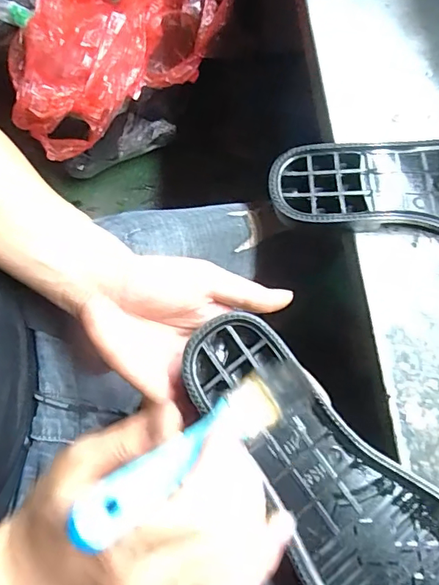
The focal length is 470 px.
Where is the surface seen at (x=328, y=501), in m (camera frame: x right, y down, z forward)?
(0.066, 0.123, 0.311)

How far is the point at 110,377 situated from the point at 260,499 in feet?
0.75

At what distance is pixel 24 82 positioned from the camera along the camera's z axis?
0.73 meters

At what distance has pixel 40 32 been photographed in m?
0.69

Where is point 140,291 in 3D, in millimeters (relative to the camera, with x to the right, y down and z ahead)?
(-55, -3, 332)

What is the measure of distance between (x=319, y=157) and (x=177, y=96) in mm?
772

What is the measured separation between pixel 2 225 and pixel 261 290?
8.01 inches

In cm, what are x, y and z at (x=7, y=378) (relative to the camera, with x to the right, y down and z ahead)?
(-16.1, 6.2, 37.3)

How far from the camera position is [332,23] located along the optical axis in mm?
497

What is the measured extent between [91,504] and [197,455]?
54mm

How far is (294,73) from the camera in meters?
0.90

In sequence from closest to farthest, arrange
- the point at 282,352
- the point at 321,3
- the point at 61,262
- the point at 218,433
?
the point at 218,433
the point at 282,352
the point at 61,262
the point at 321,3

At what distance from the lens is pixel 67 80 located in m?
0.74

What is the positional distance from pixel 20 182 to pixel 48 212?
0.135 feet

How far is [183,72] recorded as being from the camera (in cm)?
79.4

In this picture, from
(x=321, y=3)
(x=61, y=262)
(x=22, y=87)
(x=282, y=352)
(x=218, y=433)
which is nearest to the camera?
(x=218, y=433)

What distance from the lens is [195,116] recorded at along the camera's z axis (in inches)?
42.34

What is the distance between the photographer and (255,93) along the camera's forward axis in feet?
3.20

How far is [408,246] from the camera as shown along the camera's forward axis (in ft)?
1.19

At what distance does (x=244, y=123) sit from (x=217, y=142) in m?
0.10

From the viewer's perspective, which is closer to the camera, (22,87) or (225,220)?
(225,220)

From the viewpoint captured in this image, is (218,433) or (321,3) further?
(321,3)

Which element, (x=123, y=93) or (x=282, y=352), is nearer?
(x=282, y=352)
